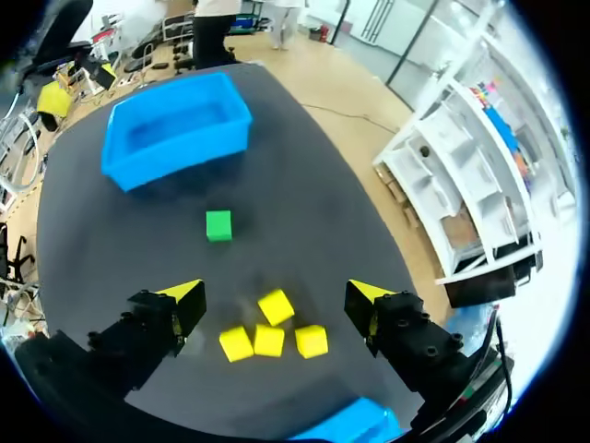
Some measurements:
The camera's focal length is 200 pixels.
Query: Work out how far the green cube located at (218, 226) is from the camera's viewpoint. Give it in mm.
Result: The green cube located at (218, 226) sits about 225 mm away.
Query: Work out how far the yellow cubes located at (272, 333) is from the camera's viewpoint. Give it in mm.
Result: The yellow cubes located at (272, 333) sits about 189 mm away.
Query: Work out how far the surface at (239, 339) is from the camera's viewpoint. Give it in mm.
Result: The surface at (239, 339) sits about 177 mm away.
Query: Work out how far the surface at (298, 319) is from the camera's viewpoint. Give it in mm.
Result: The surface at (298, 319) sits about 226 mm away.
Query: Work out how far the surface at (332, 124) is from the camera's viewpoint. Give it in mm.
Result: The surface at (332, 124) sits about 1481 mm away.
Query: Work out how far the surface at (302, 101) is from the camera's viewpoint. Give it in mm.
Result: The surface at (302, 101) sits about 1536 mm away.
